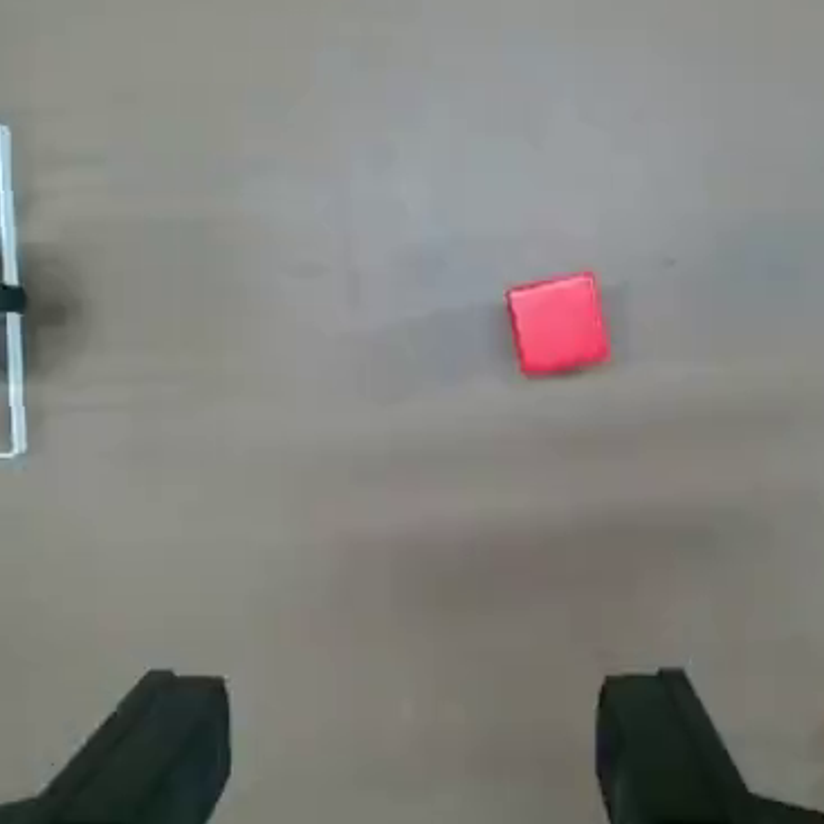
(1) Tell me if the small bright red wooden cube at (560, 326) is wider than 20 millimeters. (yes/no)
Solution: yes
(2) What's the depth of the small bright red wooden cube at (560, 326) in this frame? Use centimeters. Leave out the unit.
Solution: 48.5
